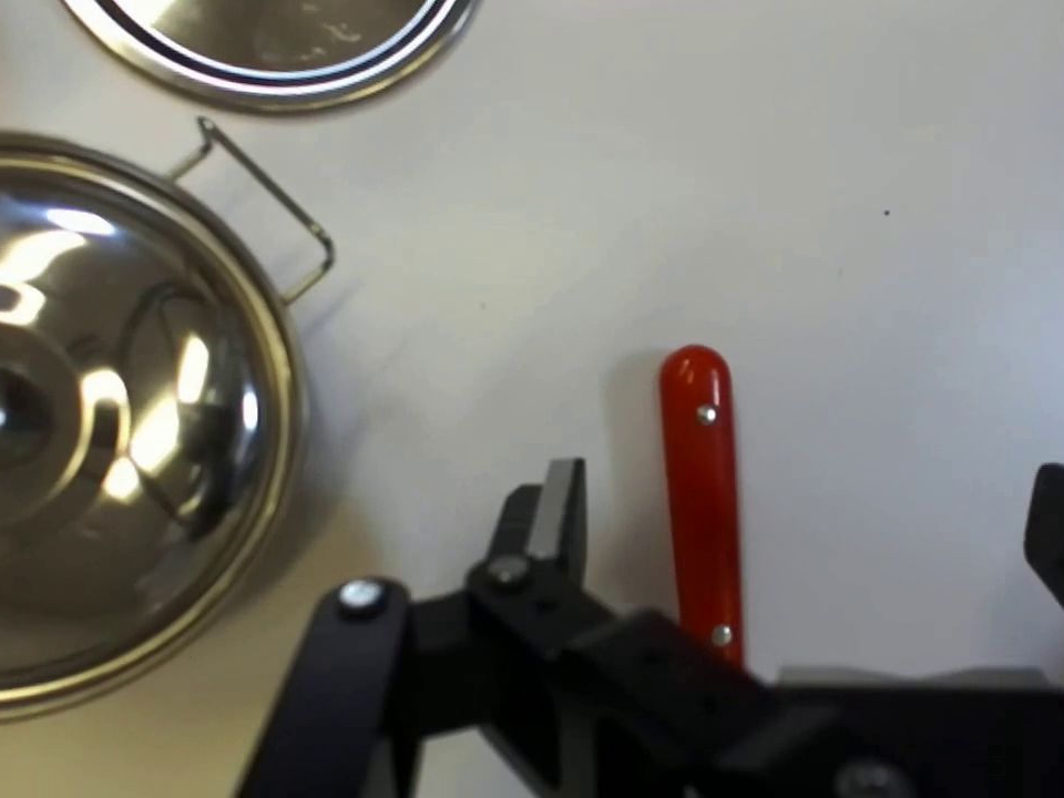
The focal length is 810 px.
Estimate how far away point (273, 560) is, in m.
0.188
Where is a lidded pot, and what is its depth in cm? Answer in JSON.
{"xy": [109, 432], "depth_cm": 14.9}
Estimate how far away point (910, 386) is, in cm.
21.8
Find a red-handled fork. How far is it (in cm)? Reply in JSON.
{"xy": [702, 489], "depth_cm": 19.6}
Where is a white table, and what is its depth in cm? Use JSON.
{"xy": [883, 334], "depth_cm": 21.7}
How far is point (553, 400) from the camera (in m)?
0.201
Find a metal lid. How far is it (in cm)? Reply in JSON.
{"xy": [275, 55], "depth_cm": 19.4}
